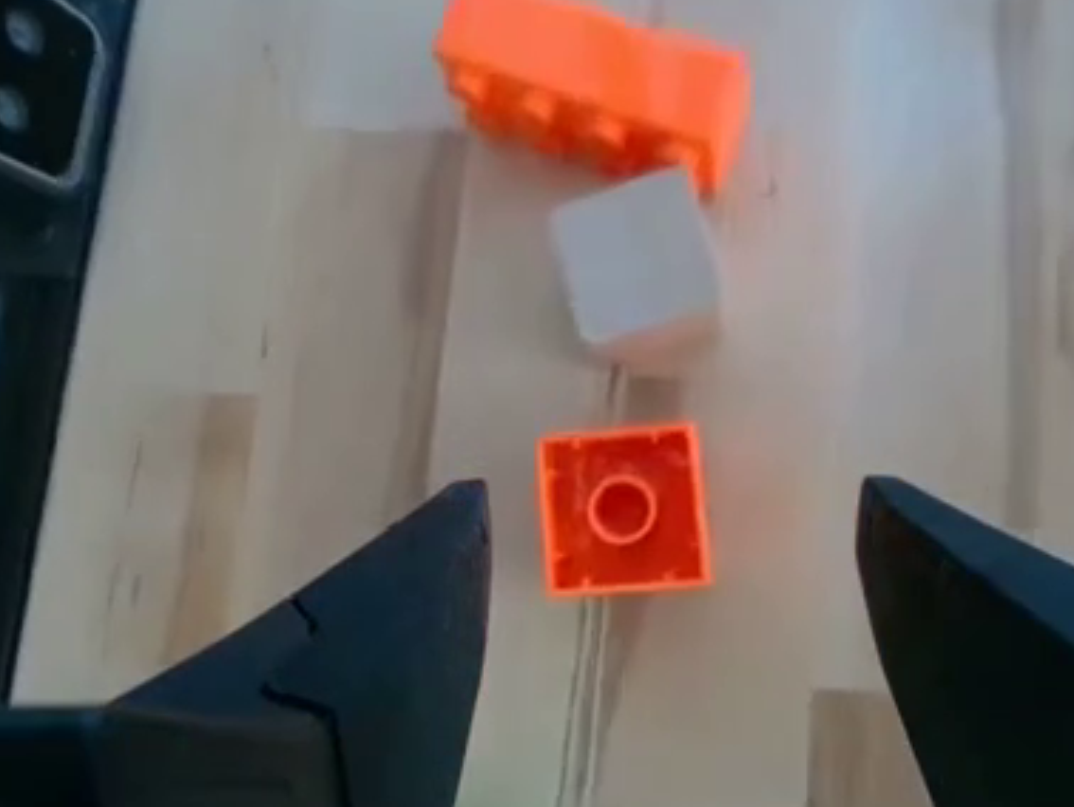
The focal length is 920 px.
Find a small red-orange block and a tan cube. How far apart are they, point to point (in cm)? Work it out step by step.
Small red-orange block: at (620, 510), depth ≈ 18.2 cm
Tan cube: at (632, 274), depth ≈ 18.1 cm
Gap in the image plane ≈ 4.7 cm
Depth gap = 18.2 − 18.1 = 0.1 cm
Total distance = √(gap in the image plane² + depth gap²) = √(4.7² + 0.1²) = 4.7 cm
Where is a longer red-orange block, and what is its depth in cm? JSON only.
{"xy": [595, 80], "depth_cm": 18.6}
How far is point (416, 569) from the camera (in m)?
0.081
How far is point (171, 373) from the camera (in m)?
0.218
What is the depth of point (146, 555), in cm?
21.1
